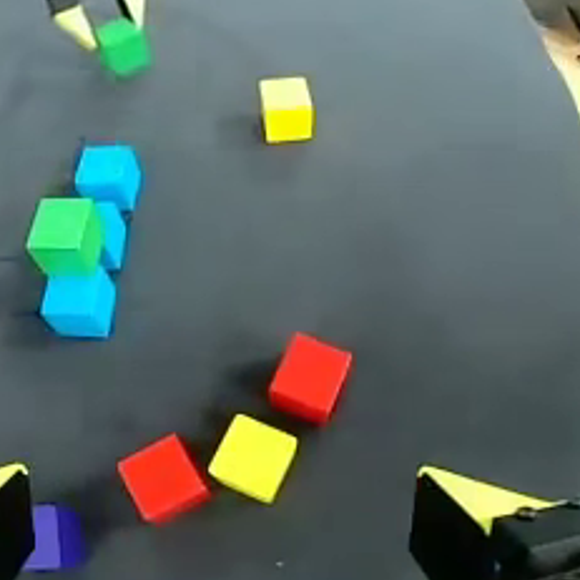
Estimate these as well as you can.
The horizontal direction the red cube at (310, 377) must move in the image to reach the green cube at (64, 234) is left.
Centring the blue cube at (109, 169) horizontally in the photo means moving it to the right.
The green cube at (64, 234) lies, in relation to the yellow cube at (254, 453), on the left side of it in the image.
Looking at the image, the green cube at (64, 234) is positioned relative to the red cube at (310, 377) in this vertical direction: up.
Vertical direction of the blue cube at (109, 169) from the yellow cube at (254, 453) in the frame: up
